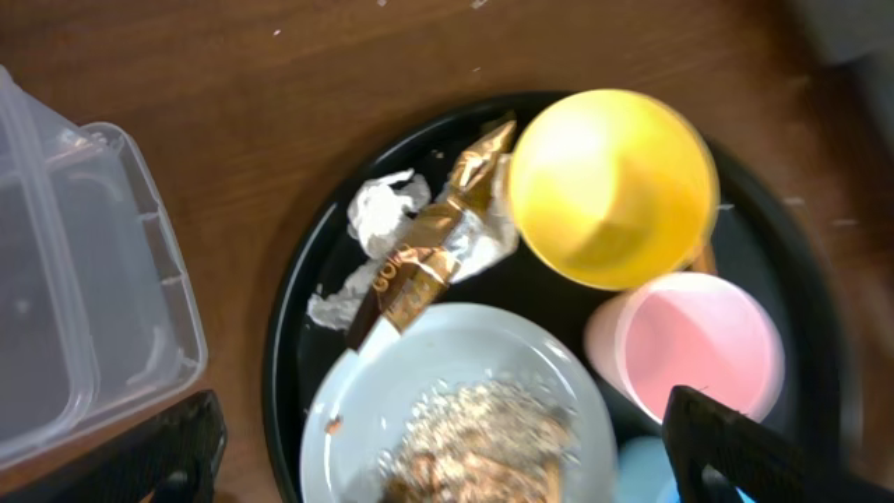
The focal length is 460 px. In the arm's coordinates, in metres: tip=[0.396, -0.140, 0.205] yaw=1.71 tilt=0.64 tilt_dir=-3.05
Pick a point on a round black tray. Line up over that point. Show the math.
Round black tray: at (761, 249)
Spot straight below the gripper: (433, 361)
Gap right in the image ≈ 0.223 m
Gap up in the image ≈ 0.076 m
Image right, in the arm's axes = (cos(yaw), sin(yaw)) = (cos(1.71), sin(1.71)) = (-0.139, 0.990)
Image up, in the arm's axes = (-sin(yaw), cos(yaw)) = (-0.990, -0.139)
Move = gap right * image right + gap up * image up = 0.223 * (-0.139, 0.990) + 0.076 * (-0.990, -0.139) = (-0.106, 0.210) m
Target = tip + move = (0.396, -0.140) + (-0.106, 0.210) = (0.290, 0.070) m
Length of the move = sqrt((-0.106)^2 + 0.210^2) = 0.235 m
Lined up before moving (within 0.02 m)? 0.235 >= 0.02, so no
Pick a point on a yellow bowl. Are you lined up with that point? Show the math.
Yellow bowl: at (612, 189)
Spot straight below the gripper: (433, 361)
Gap right in the image ≈ 0.117 m
Gap up in the image ≈ 0.114 m
Image right, in the arm's axes = (cos(yaw), sin(yaw)) = (cos(1.71), sin(1.71)) = (-0.139, 0.990)
Image up, in the arm's axes = (-sin(yaw), cos(yaw)) = (-0.990, -0.139)
Move = gap right * image right + gap up * image up = 0.117 * (-0.139, 0.990) + 0.114 * (-0.990, -0.139) = (-0.129, 0.100) m
Target = tip + move = (0.396, -0.140) + (-0.129, 0.100) = (0.267, -0.040) m
Length of the move = sqrt((-0.129)^2 + 0.100^2) = 0.163 m
Lined up (within 0.02 m)? 0.163 >= 0.02, so no
